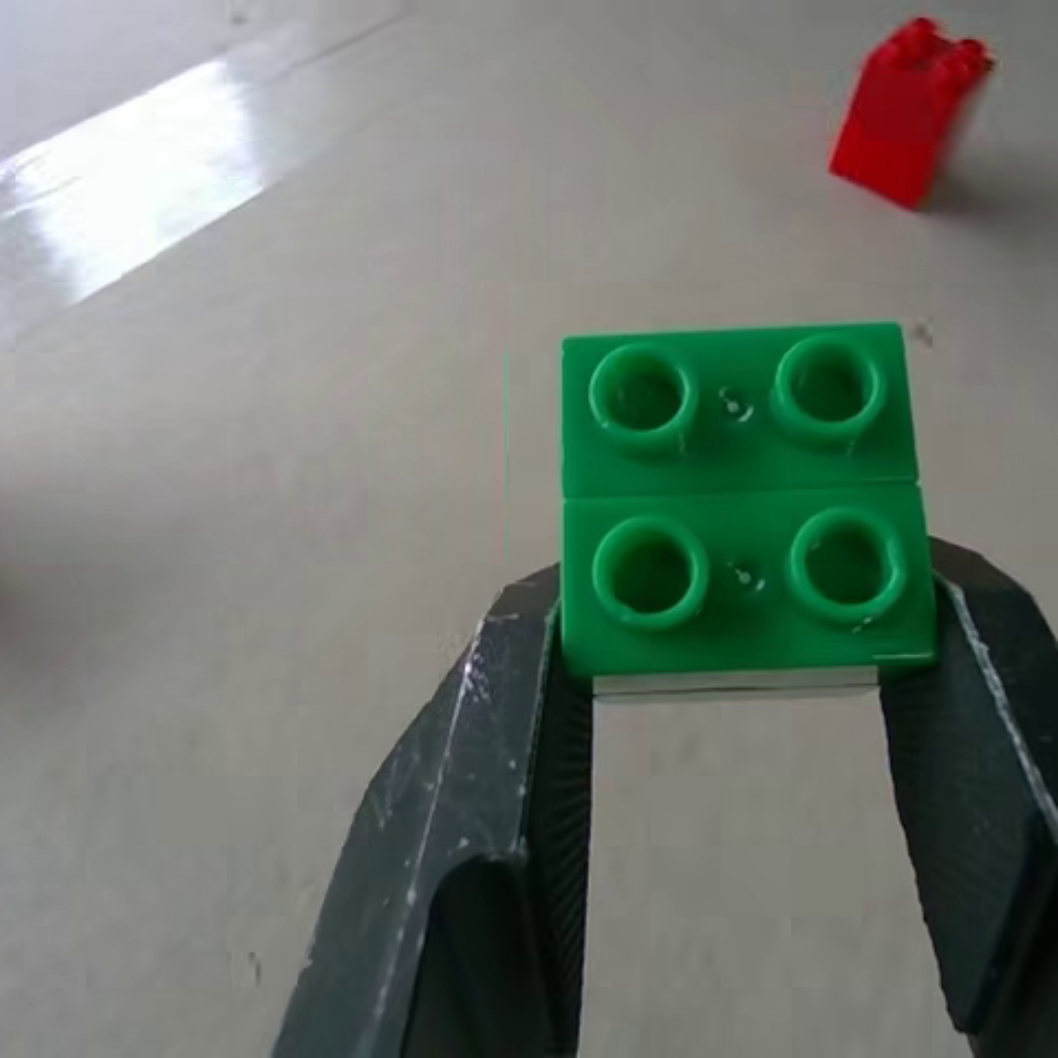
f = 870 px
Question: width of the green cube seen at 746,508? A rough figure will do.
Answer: 3cm

